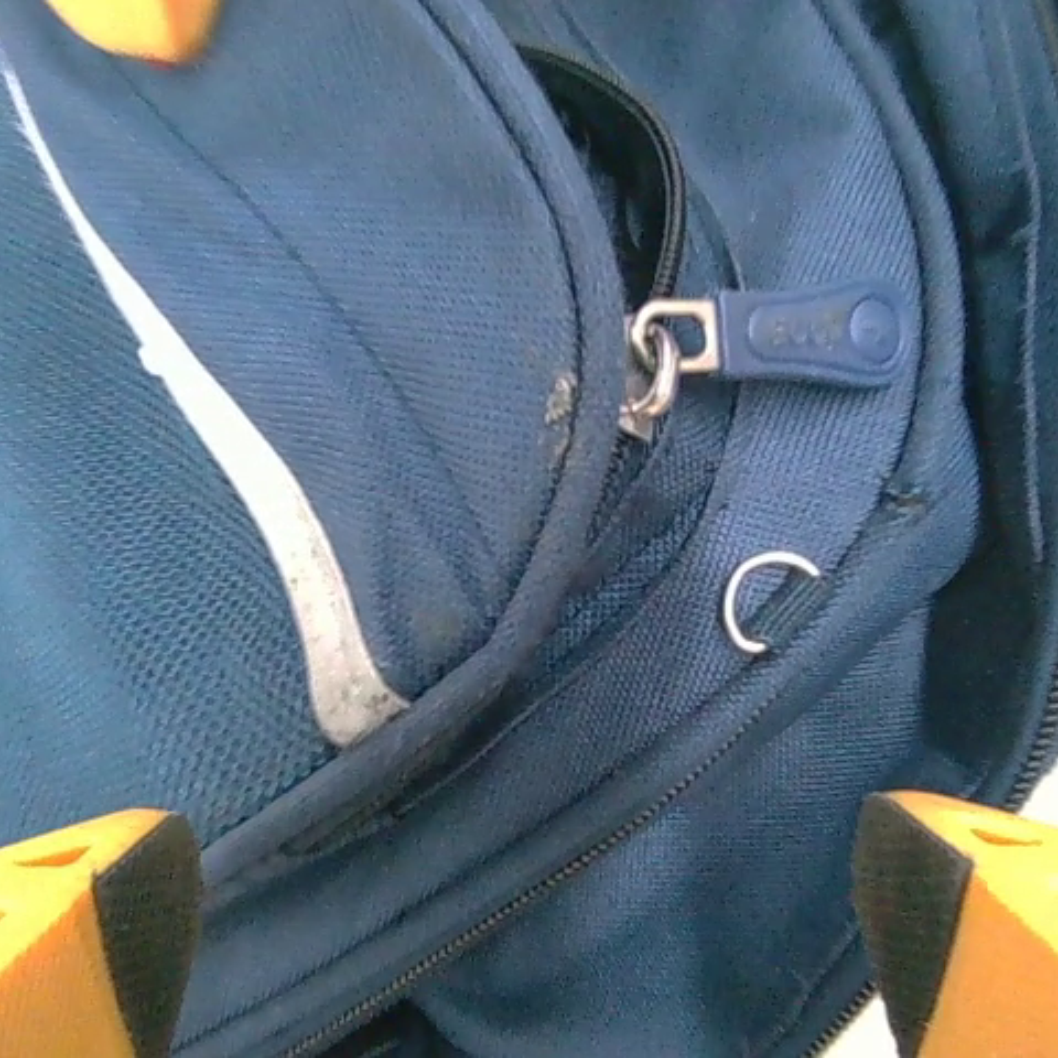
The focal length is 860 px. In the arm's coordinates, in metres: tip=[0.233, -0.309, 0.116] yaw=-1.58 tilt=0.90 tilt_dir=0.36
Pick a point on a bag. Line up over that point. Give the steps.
Bag: at (796, 417)
Going straight down, the gripper lands at: (593, 841)
Gap right in the image ≈ 0.031 m
Gap up in the image ≈ 0.055 m
Image right, in the arm's axes = (cos(yaw), sin(yaw)) = (cos(-1.58), sin(-1.58)) = (-0.009, -1.000)
Image up, in the arm's axes = (-sin(yaw), cos(yaw)) = (1.000, -0.009)
Move = gap right × image right + gap up × image up = 0.031 × (-0.009, -1.000) + 0.055 × (1.000, -0.009) = (0.055, -0.031) m
New position = tip + move = (0.233, -0.309) + (0.055, -0.031) = (0.288, -0.340) m
Length of the move = √(0.055² + (-0.031)²) = 0.063 m
Lined up before the move (within 0.02 m)? 0.063 ≥ 0.02, so no
